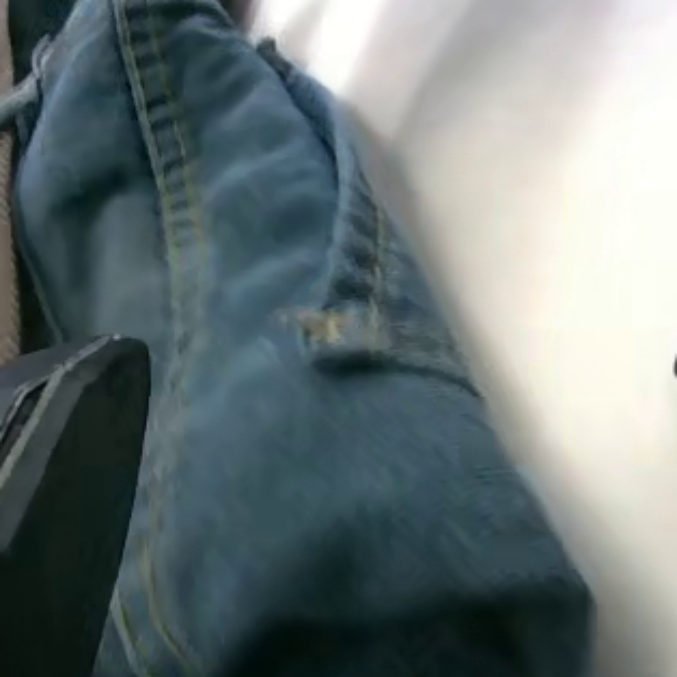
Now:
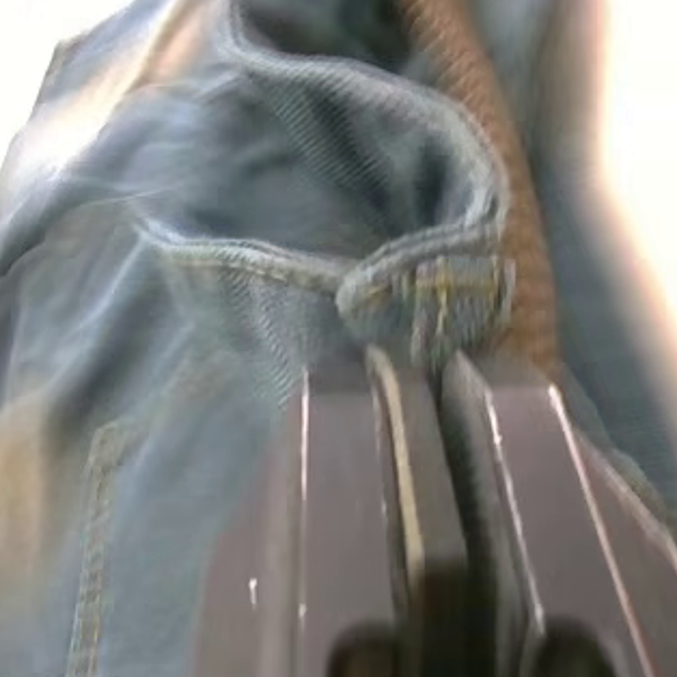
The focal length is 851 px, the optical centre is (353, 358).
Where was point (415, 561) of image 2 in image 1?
moved
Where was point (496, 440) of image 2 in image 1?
moved
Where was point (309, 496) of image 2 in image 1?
moved
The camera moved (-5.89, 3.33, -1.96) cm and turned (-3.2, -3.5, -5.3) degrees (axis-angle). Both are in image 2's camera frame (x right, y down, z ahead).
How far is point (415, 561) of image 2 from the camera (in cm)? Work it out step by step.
Match in image 1: it moved, so can't triangulate
Depth by eye: about 6.2 cm
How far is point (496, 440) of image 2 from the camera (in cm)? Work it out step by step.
Match in image 1: it moved, so can't triangulate
Depth by eye: about 6.8 cm
